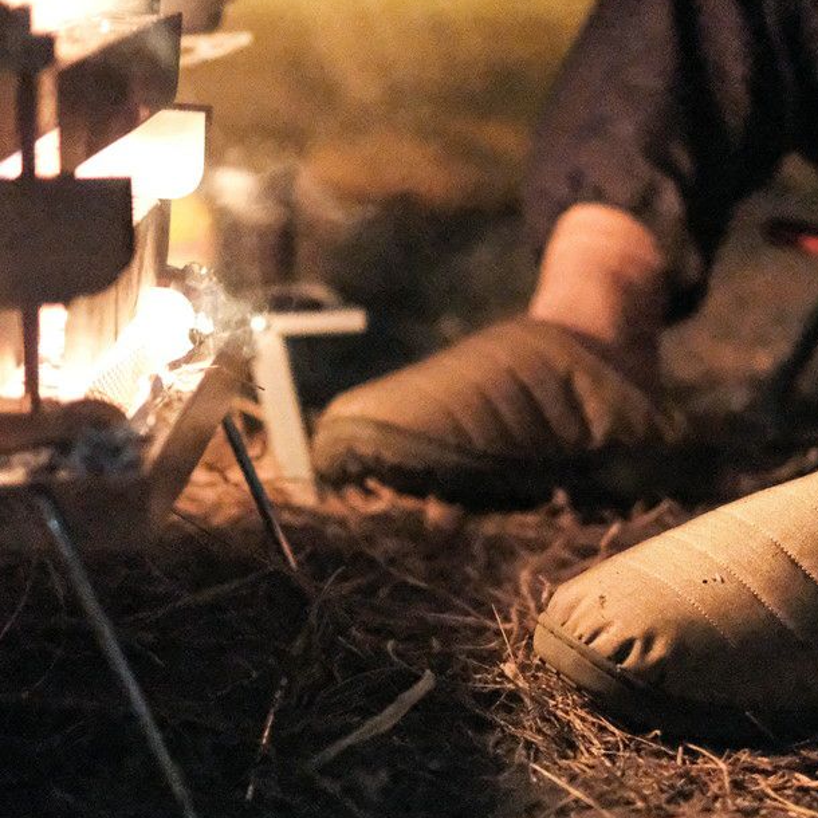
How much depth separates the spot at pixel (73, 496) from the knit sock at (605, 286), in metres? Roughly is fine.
0.5 m.
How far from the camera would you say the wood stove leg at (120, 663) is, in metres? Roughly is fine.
1.2 m.
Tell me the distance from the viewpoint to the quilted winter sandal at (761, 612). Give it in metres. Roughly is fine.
1.3 m.
